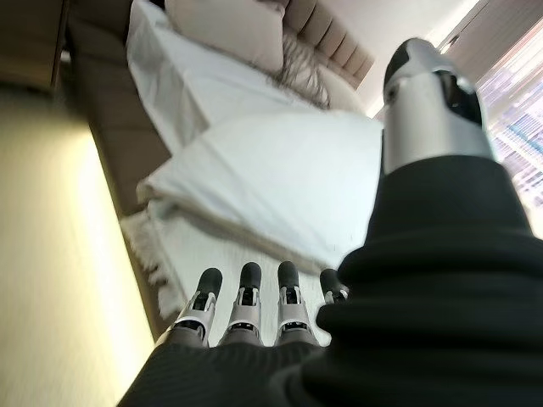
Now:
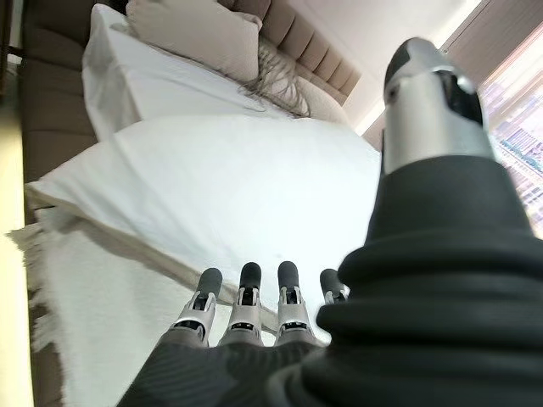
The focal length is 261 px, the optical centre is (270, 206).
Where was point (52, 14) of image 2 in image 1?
[94, 9]
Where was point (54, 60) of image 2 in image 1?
[103, 56]
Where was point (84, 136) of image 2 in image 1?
[149, 132]
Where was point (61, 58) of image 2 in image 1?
[108, 54]
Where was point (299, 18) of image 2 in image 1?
[320, 5]
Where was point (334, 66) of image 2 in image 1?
[350, 51]
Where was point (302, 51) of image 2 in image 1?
[321, 37]
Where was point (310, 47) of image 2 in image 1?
[329, 34]
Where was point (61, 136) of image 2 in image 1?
[131, 134]
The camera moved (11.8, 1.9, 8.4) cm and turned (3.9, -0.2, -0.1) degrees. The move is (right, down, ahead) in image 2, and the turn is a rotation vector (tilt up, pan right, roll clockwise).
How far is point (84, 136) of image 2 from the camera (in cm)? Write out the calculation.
Same point in image 1: (149, 132)
Lens distortion: small
Without the rotation = (149, 132) rotated by (-3.9, 0.2, 0.1) degrees = (152, 151)
Disparity in x = 152 - 84 = 68 px
Pixels from centre = 152 - 270 = -118 px
Depth = (focal length × move right - pixels from centre × move ahead) / disparity = (261 × 11.8 - (-118) × 8.4) / 68 = (3079.8 - (-991.2)) / 68 = 4071 / 68 = 59.9 cm
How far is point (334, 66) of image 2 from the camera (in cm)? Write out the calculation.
Same point in image 1: (350, 51)
Lens distortion: small
Without the rotation = (350, 51) rotated by (-3.9, 0.2, 0.1) degrees = (348, 74)
Disparity in x = 348 - 334 = 14 px
Pixels from centre = 348 - 270 = 78 px
Depth = (focal length × move right - pixels from centre × move ahead) / disparity = (261 × 11.8 - 78 × 8.4) / 14 = (3079.8 - 655.2) / 14 = 2424.6 / 14 = 173.2 cm
